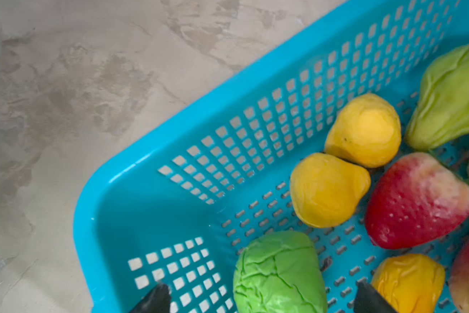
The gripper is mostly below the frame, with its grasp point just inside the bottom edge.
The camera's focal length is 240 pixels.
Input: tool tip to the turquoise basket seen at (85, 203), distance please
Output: 10.8 centimeters
